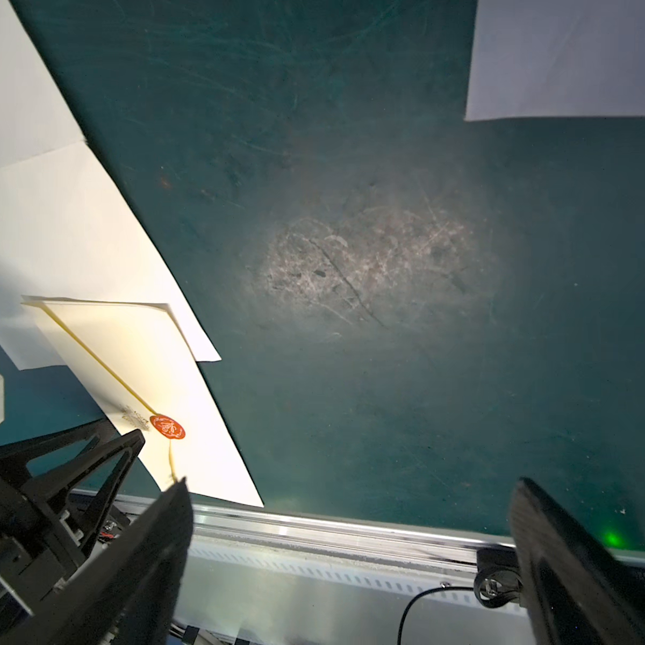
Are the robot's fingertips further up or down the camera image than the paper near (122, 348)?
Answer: The robot's fingertips are further down in the camera image.
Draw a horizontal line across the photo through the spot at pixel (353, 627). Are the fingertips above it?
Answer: Yes.
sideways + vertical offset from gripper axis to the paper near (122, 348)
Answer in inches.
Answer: Move the gripper 6.0 inches to the left and 1.9 inches down.
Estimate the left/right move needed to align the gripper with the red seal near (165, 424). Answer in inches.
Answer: Should be 5.7 inches to the left.
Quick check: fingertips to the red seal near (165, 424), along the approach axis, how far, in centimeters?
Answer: Still 15.6 centimeters.
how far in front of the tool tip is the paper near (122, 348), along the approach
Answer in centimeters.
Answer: Roughly 14.2 centimeters ahead of the tips.
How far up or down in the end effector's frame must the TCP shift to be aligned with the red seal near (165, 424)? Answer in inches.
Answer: Move the gripper 4.9 inches down.
